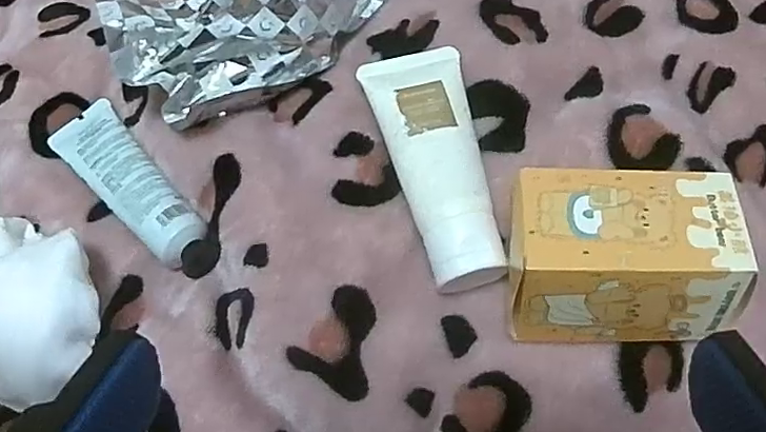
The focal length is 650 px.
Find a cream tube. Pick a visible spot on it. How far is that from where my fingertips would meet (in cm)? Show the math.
Where the fingertips would meet: pixel (426, 322), depth ≈ 12.9 cm
Cream tube: pixel (419, 101), depth ≈ 26.7 cm
Ahead = object depth - fingertip depth = 26.7 - 12.9 = 13.8 cm
Right of the fingertips ≈ -0.2 cm
Down from the fingertips ≈ -5.4 cm
Total distance = √(ahead² + right² + down²) = √(13.8² + (-0.2)² + (-5.4)²) = 14.8 cm
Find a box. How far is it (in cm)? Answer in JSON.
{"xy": [611, 253], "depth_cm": 19.7}
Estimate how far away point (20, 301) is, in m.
0.202
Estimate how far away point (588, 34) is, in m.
0.302
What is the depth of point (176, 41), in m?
0.264
